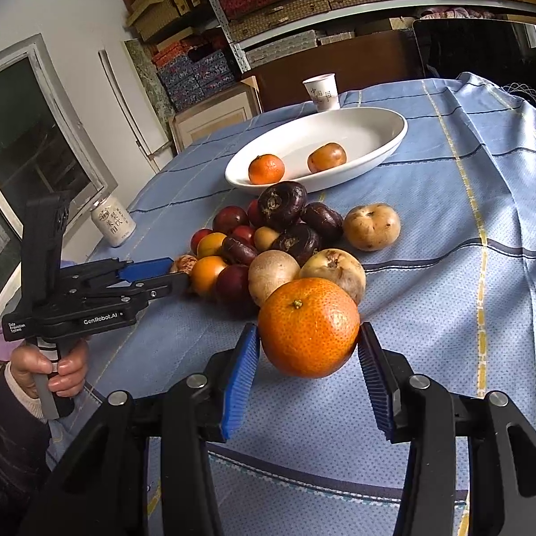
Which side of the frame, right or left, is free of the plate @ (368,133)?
left
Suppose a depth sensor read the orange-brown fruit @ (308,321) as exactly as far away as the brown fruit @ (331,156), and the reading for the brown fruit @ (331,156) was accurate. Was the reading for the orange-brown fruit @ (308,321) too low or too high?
too high
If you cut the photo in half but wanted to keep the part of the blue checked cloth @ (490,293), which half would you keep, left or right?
right
